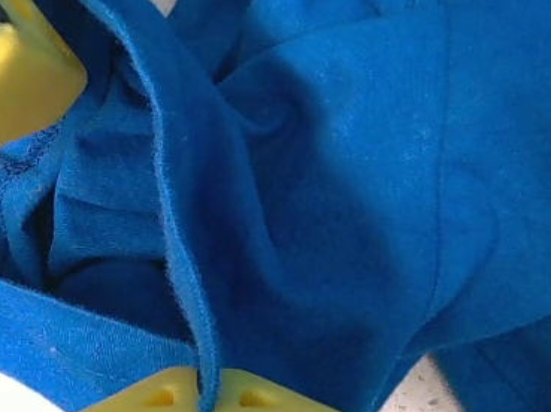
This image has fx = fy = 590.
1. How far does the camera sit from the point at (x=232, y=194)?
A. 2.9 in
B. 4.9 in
B
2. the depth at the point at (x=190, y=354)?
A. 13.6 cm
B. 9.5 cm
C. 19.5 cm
B
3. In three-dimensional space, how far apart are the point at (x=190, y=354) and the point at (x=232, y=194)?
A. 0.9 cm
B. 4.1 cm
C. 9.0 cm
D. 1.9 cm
B
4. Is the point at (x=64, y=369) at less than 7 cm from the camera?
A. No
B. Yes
A
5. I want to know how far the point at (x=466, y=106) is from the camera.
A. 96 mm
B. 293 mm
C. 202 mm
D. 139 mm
D
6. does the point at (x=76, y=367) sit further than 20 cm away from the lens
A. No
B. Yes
A
